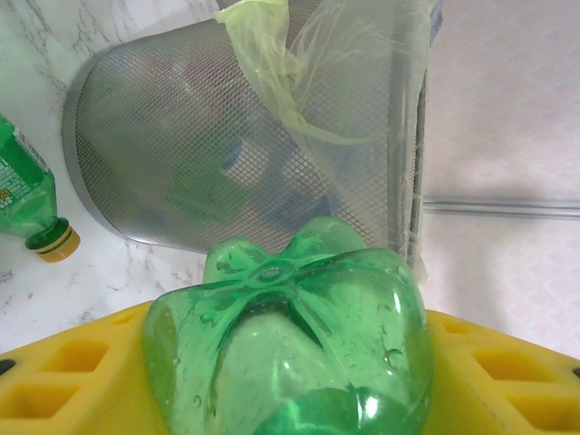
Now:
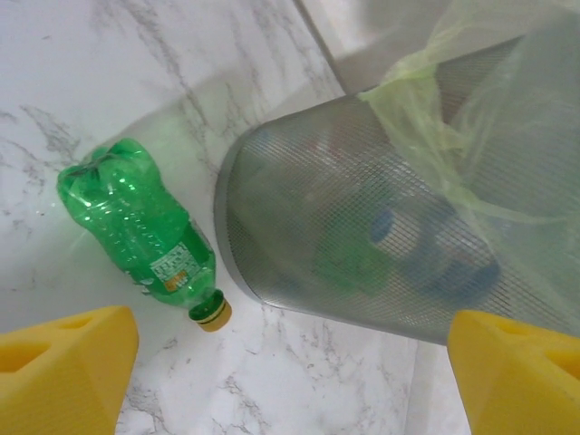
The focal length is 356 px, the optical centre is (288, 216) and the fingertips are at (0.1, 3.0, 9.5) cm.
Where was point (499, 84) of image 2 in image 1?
[330, 12]
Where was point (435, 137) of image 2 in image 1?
[276, 61]
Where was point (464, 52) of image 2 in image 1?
out of view
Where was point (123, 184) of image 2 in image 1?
out of view
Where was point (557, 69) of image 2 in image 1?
[375, 1]
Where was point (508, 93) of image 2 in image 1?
[337, 22]
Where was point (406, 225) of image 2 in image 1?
[252, 151]
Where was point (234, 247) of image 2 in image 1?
[86, 175]
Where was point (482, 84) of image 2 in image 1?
[317, 10]
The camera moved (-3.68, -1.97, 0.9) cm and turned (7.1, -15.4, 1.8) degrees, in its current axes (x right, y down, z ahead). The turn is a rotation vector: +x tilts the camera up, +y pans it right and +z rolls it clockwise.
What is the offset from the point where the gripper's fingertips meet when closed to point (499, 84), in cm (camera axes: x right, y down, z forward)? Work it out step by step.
Same point in image 1: (330, 12)
Lens distortion: small
Without the rotation = (330, 12) rotated by (-7.1, 15.4, -1.8) degrees = (421, 53)
Shift in x = 421 - 499 = -78 px
Pixels from centre = 421 - 288 = 133 px
Depth = (focal length * move right - pixels from centre * move ahead) / shift = (356 * (-3.68) - 133 * 0.9) / (-78) = (-1310.08 - 119.7) / (-78) = -1429.78 / (-78) = 18.3 cm
Right of the camera ~ 11.0 cm
Down from the camera ~ -6.8 cm
From the fingertips = (right, down, depth) - fingertips = (11.0, -6.8, 18.3) - (0.1, 3.0, 9.5) = (10.9, -9.8, 8.8) cm
Is that point where the fingertips would close? no
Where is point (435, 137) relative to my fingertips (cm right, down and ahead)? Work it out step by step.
Same point in image 1: (276, 61)
Lens distortion: small
Without the rotation = (276, 61) rotated by (-7.1, 15.4, -1.8) degrees = (368, 107)
Shift in x = 368 - 435 = -67 px
Pixels from centre = 368 - 288 = 80 px
Depth = (focal length * move right - pixels from centre * move ahead) / shift = (356 * (-3.68) - 80 * 0.9) / (-67) = (-1310.08 - 72) / (-67) = -1382.08 / (-67) = 20.6 cm
Right of the camera = (x - centre x) * depth / focal length = (435 - 288) * 20.6 / 356 = 8.5 cm
Down from the camera = (y - centre y) * depth / focal length = (137 - 216) * 20.6 / 356 = -4.6 cm
From the fingertips = (right, down, depth) - fingertips = (8.5, -4.6, 20.6) - (0.1, 3.0, 9.5) = (8.4, -7.6, 11.1) cm
Is that point where the fingertips would close? no
